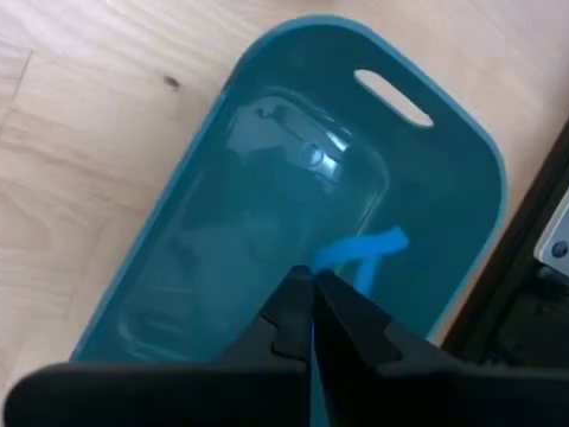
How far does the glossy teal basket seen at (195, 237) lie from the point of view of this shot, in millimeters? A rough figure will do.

160

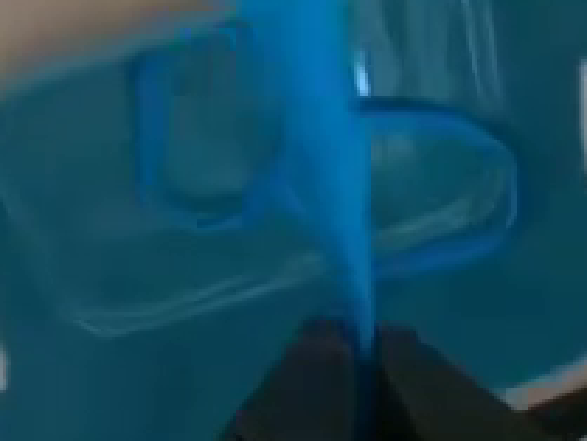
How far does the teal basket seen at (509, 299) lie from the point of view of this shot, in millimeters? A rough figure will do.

237

